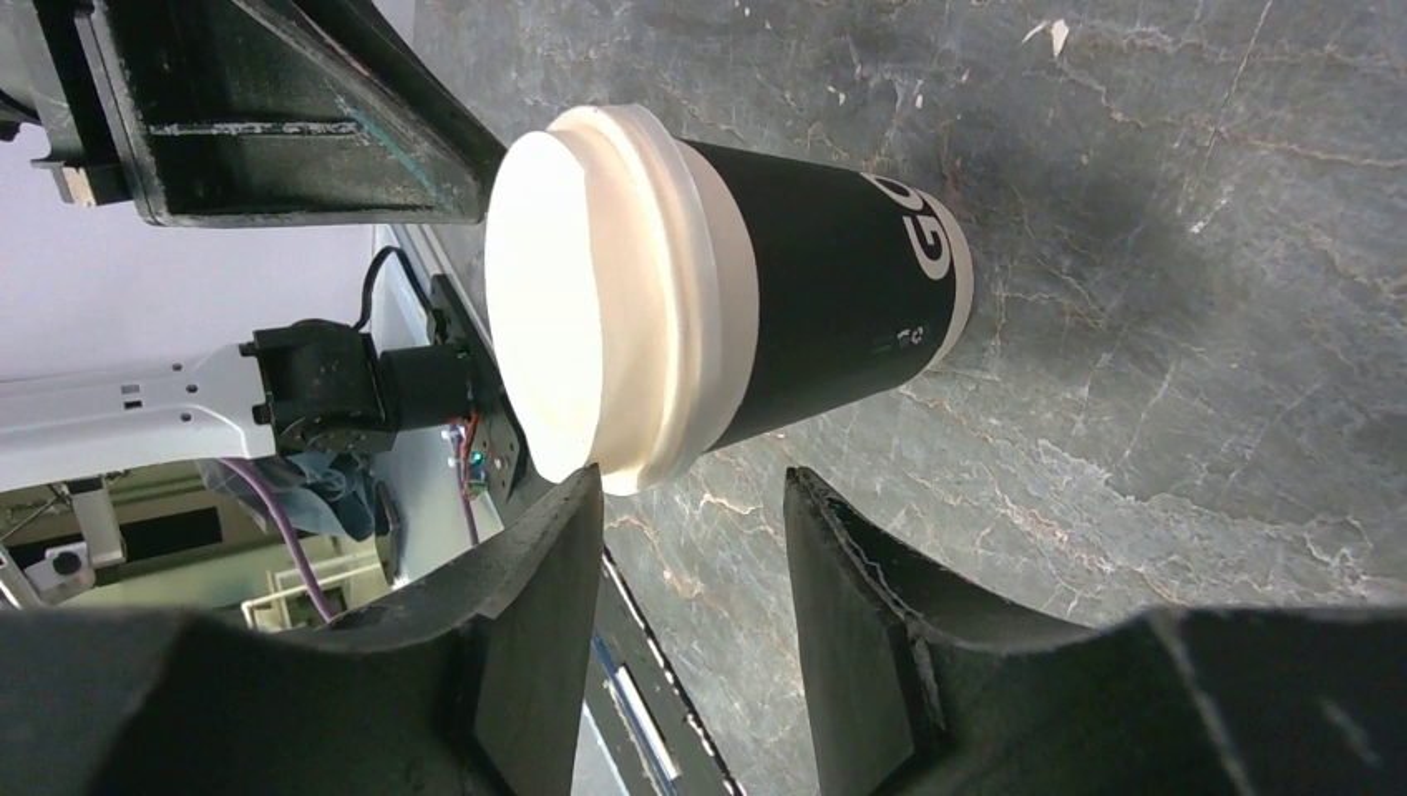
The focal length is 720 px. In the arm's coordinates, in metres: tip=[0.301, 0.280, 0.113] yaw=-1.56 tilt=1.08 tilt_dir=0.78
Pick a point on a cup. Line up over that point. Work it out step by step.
Cup: pixel (730, 286)
Going straight down, the gripper lands at: (692, 481)
Offset right in the picture ≈ 0.007 m
Offset up in the picture ≈ 0.040 m
Picture right, in the arm's axes = (cos(yaw), sin(yaw)) = (cos(-1.56), sin(-1.56)) = (0.011, -1.000)
Picture up, in the arm's axes = (-sin(yaw), cos(yaw)) = (1.000, 0.011)
Move = offset right × picture right + offset up × picture up = 0.007 × (0.011, -1.000) + 0.040 × (1.000, 0.011) = (0.040, -0.007) m
Target = tip + move = (0.301, 0.280) + (0.040, -0.007) = (0.341, 0.273) m
Distance to move = √(0.040² + (-0.007)²) = 0.041 m
Already lined up (within 0.02 m)? 0.041 ≥ 0.02, so no
